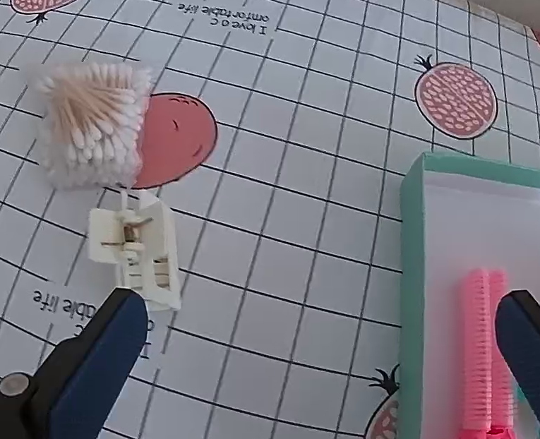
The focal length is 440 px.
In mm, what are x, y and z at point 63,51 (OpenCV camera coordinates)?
(-145, -110, 259)

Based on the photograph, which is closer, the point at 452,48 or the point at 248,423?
the point at 248,423

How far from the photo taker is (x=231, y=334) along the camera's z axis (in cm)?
20.3

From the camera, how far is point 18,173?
8.78 inches

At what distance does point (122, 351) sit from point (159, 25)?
0.244m

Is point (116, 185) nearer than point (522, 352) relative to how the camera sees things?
No

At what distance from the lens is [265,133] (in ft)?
0.811

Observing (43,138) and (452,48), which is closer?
(43,138)

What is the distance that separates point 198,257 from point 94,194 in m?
0.068

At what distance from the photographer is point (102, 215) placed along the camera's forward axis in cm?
17.4

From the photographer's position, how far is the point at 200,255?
21.7 centimetres

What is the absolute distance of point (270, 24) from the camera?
282 millimetres

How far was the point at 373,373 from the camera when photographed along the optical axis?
20.1 centimetres

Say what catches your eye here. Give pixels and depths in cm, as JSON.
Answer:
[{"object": "white tablecloth", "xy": [293, 181], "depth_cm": 23.7}]

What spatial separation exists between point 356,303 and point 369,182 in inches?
2.77

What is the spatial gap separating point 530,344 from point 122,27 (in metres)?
0.296

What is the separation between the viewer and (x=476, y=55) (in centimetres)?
29.3

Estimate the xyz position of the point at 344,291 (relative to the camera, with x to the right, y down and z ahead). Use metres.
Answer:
(0.037, 0.037, 0.216)
